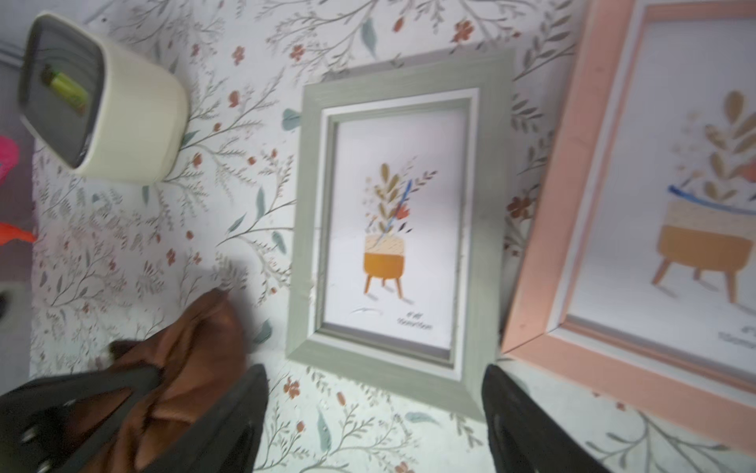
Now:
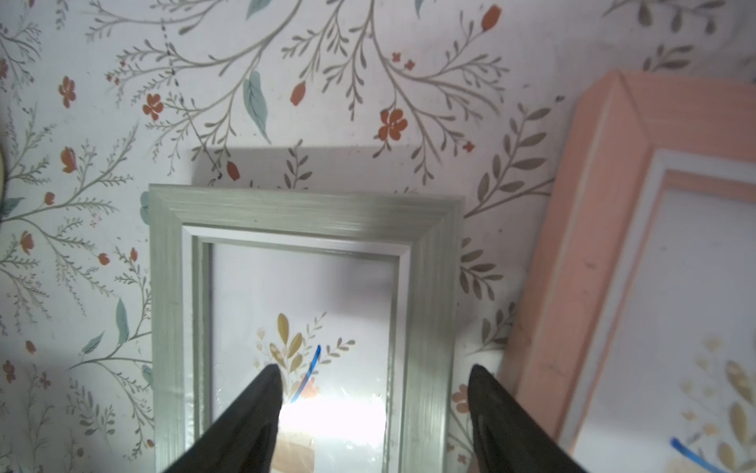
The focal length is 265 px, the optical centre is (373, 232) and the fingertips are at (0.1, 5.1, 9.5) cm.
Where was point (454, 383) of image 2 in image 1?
[509, 196]
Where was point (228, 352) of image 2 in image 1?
[344, 199]
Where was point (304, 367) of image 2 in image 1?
[399, 197]
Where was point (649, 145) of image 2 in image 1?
out of view
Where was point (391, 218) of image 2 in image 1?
[466, 71]
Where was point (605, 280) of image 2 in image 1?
[610, 78]
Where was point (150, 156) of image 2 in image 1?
[292, 85]
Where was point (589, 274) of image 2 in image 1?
[599, 76]
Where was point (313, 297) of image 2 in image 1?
[407, 146]
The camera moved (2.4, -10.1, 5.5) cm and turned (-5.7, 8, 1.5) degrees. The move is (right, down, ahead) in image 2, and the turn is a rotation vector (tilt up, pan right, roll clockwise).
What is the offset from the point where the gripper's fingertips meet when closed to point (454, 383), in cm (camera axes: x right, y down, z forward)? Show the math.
Same point in image 1: (509, 196)
Lens distortion: small
Corrected for the turn = (509, 196) rotated by (5.7, -8, -1.5) degrees = (466, 169)
Shift in y = 169 - 383 = -214 px
Pixels from centre = 169 - 232 = -63 px
Depth = (focal length · move down - pixels from centre · move ahead) / shift = (265 · (-10.1) - (-63) · 5.5) / (-214) = (-2676.5 - (-346.5)) / (-214) = -2330 / (-214) = 10.9 cm
Right of the camera ≈ 3.3 cm
Down from the camera ≈ 5.8 cm
From the fingertips = (right, down, depth) - fingertips = (3.3, 5.8, 10.9) - (0.1, 5.1, 9.5) = (3.2, 0.7, 1.4) cm
Would the fingertips close on that exact spot? maybe
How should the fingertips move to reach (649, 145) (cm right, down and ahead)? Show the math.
Same point in image 1: out of view, so can't triangulate
Estimated depth ≈ 8.1 cm
Right of the camera ≈ 8.5 cm
Down from the camera ≈ -2.5 cm
From the fingertips = (right, down, depth) - fingertips = (8.5, -2.5, 8.1) - (0.1, 5.1, 9.5) = (8.4, -7.6, -1.4) cm
Would the fingertips close on that exact spot? no
